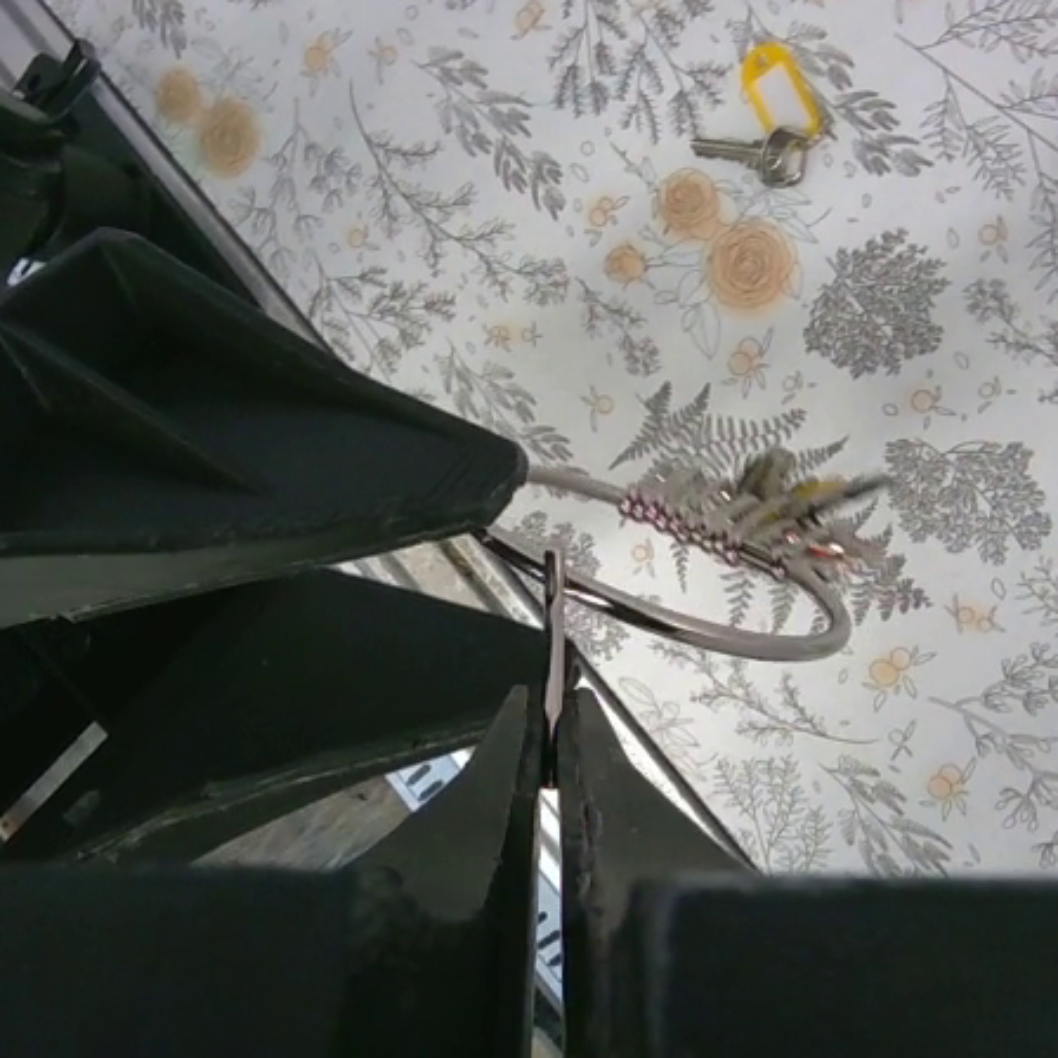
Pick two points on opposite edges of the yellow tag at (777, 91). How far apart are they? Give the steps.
True size ≈ 4.0 cm
Opposite edges: (753, 47), (796, 126)
Size in the image = √((796 − 753)² + (126 − 47)²) = 90 px
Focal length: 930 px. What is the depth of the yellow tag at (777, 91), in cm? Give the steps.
Depth = focal length × true size ÷ size in the image = 930 × 4.0 ÷ 90 = 41.3 cm
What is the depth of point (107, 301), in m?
0.145
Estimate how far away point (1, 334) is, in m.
0.132
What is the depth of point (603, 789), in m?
0.096
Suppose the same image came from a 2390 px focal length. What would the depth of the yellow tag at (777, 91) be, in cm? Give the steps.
Depth = focal length × true size ÷ size in the image = 2390 × 4.0 ÷ 90 = 106.2 cm
